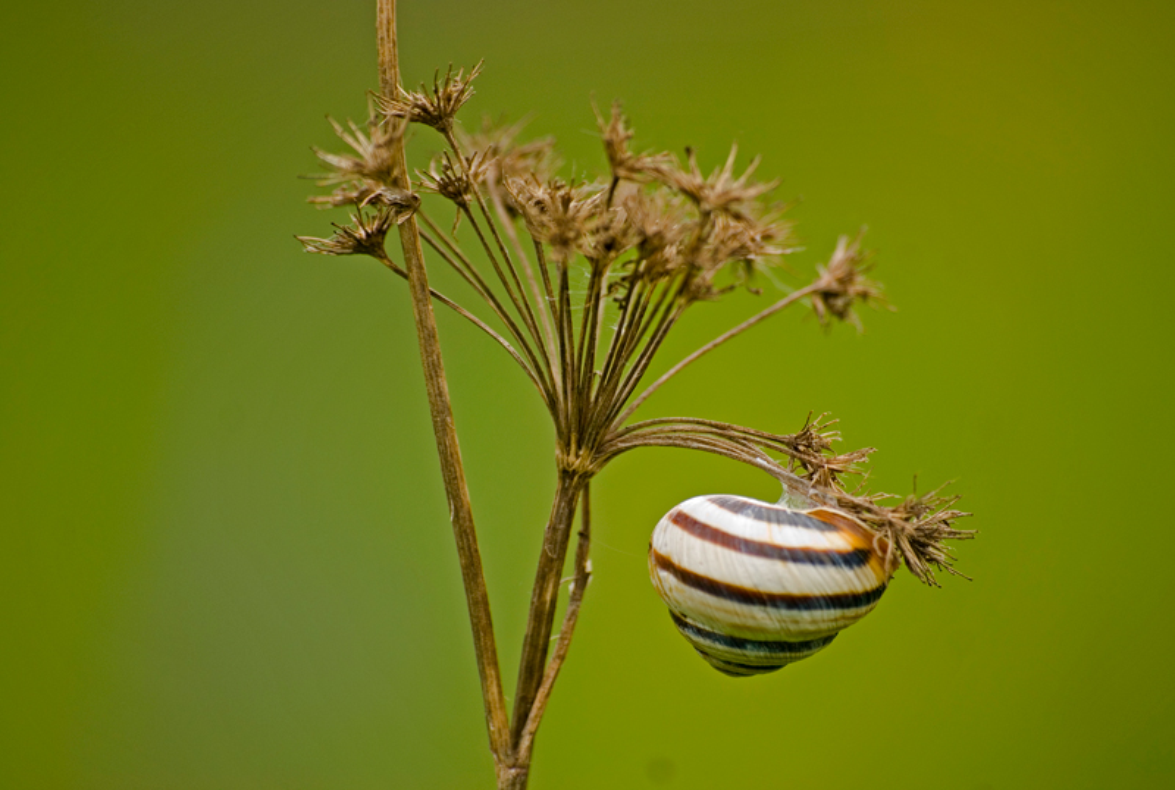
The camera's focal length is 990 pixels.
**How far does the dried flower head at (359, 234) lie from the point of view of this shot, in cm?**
~7.8 cm.

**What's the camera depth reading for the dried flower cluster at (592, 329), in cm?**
~7.3 cm.

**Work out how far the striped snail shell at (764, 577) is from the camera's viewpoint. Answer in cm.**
~7.6 cm.

